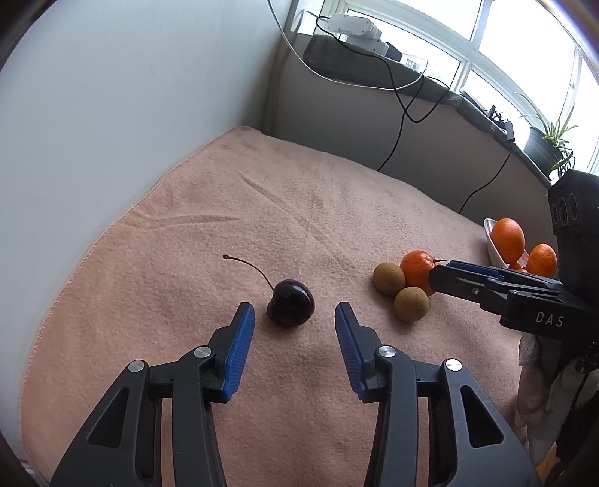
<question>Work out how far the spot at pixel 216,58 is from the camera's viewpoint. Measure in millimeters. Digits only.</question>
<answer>172</answer>
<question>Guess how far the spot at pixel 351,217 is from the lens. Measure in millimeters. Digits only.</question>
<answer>226</answer>
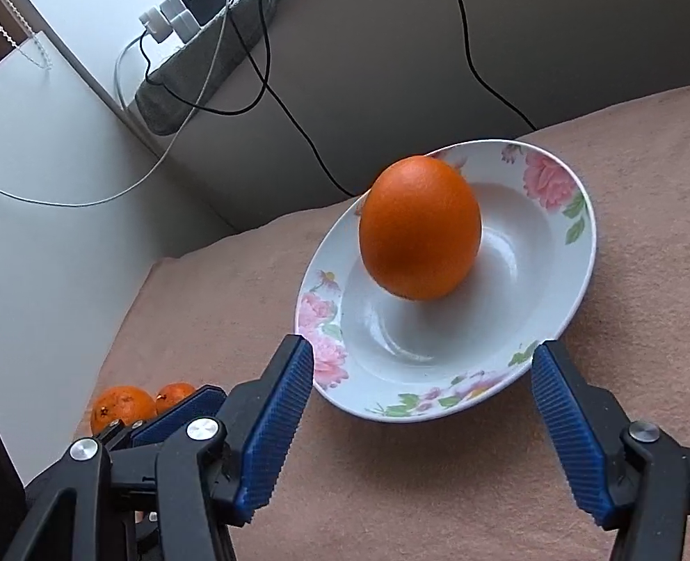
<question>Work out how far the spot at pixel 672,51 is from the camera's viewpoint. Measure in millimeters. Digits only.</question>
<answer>275</answer>
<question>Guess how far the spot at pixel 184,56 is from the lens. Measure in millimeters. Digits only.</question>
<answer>448</answer>
